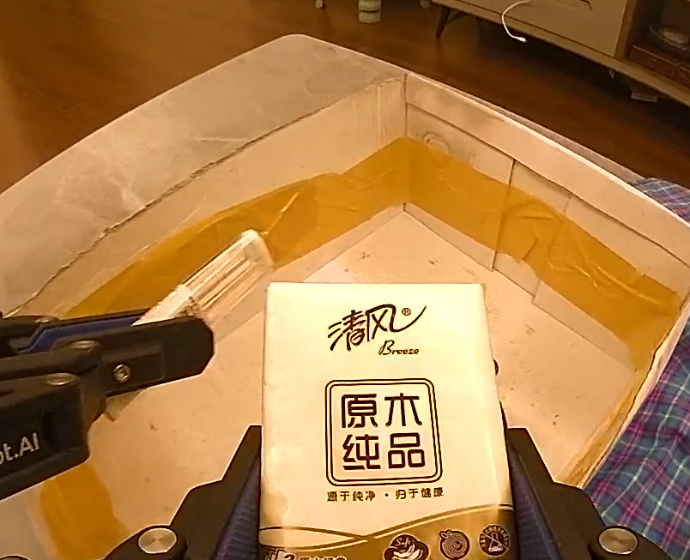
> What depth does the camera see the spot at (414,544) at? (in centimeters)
9.0
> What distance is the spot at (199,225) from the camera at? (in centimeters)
28.5
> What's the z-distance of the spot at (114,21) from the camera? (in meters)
2.133
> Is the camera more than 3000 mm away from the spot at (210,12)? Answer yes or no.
no
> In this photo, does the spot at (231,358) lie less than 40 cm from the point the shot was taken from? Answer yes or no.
yes
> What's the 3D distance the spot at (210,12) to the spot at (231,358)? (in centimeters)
215.6
